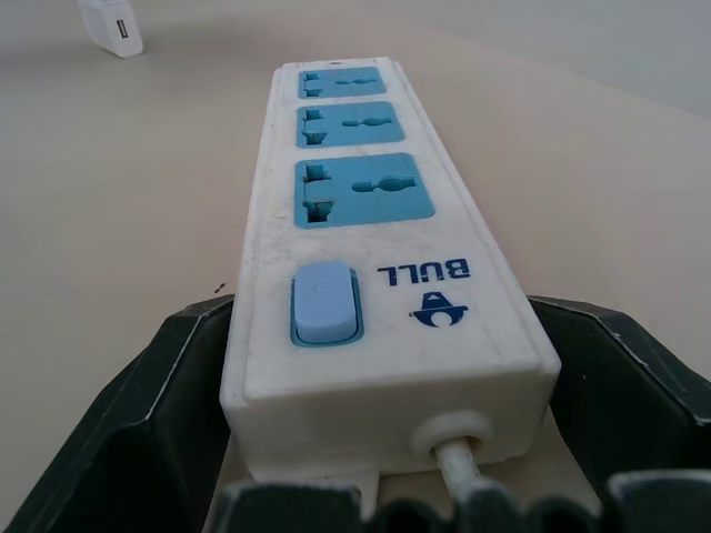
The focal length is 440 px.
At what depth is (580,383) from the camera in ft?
0.24

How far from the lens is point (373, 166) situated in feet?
0.37

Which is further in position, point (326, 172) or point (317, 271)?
point (326, 172)

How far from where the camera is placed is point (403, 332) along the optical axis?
7.4 cm

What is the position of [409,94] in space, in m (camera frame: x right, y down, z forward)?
(0.021, -0.061, 0.157)

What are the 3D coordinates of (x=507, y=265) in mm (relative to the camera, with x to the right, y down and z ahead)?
(30, 0, 85)

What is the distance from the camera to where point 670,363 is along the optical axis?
6.4cm

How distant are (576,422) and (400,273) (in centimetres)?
4.0

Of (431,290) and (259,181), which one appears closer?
(431,290)

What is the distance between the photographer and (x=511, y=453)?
0.261ft

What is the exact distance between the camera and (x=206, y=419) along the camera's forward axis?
0.233ft

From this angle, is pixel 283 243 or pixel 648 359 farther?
pixel 283 243

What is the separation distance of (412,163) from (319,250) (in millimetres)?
41

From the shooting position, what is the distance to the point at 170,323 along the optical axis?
75mm

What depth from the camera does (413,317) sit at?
0.08 m

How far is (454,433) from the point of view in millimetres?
72

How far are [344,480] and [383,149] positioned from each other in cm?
8.3

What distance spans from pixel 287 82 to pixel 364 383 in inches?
5.33

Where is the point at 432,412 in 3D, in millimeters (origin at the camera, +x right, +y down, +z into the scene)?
(13, 24, 70)

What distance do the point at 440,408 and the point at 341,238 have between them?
3.9 centimetres

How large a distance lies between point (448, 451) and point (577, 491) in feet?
0.10
